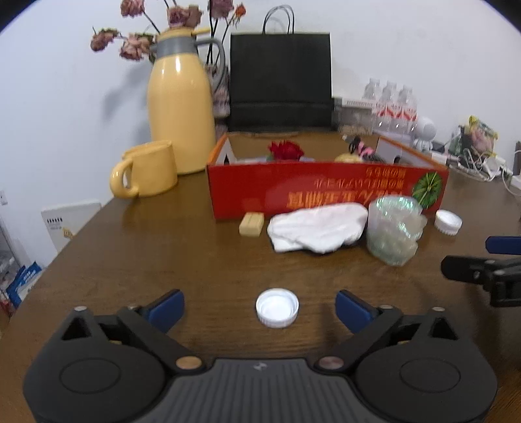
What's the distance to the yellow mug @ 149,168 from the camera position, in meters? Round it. About 0.36m
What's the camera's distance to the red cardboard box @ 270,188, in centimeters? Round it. About 27cm
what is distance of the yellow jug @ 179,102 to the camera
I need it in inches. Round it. About 15in
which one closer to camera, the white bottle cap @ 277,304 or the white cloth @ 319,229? The white bottle cap
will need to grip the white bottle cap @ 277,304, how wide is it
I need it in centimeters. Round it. About 3cm
